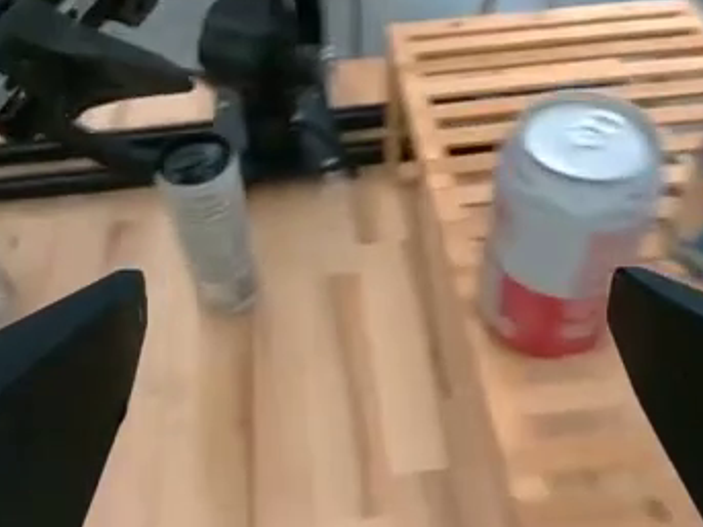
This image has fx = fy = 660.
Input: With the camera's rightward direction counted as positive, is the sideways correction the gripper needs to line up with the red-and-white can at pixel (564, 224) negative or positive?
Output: positive
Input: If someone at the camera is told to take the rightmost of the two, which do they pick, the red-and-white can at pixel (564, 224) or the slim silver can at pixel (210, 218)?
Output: the red-and-white can
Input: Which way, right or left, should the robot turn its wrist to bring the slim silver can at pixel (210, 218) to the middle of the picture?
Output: left
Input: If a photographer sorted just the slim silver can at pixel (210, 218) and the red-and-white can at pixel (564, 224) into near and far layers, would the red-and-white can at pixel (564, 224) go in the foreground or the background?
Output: the foreground
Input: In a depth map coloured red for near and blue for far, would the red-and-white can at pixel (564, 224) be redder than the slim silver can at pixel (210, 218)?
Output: yes
